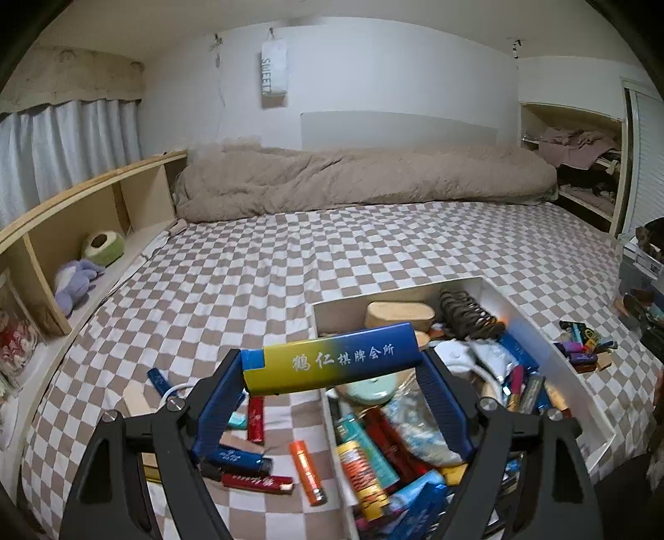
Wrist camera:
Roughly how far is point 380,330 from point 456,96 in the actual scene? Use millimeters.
Roughly 1545 millimeters in a straight line.
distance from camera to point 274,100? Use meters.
Close to 0.975 meters.
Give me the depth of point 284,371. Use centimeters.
It's roughly 10.2 centimeters from the lens.
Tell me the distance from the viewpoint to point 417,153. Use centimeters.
Point 417,153 sits about 99.8 centimeters away.
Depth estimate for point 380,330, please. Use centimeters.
Close to 11.0 centimeters.
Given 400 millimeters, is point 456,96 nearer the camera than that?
no
